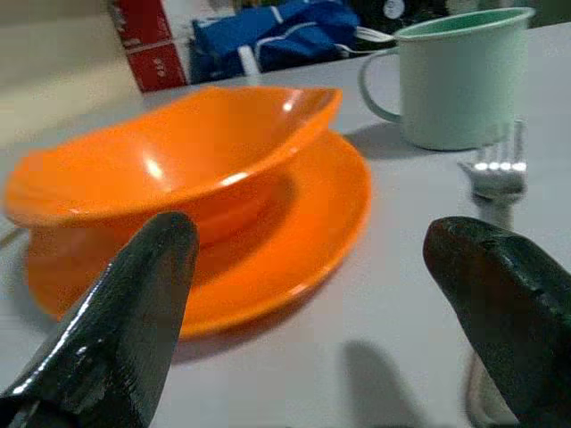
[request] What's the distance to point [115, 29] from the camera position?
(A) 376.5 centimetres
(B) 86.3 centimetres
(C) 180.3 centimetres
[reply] B
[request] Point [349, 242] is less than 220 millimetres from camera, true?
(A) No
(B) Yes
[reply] B
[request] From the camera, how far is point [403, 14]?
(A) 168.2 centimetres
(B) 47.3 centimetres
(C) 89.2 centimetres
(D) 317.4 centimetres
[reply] C
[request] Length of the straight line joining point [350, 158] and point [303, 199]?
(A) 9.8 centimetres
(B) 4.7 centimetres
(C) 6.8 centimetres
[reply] B
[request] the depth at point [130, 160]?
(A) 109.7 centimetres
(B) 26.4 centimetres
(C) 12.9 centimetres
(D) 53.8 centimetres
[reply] B
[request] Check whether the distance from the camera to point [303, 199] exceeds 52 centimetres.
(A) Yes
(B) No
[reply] B
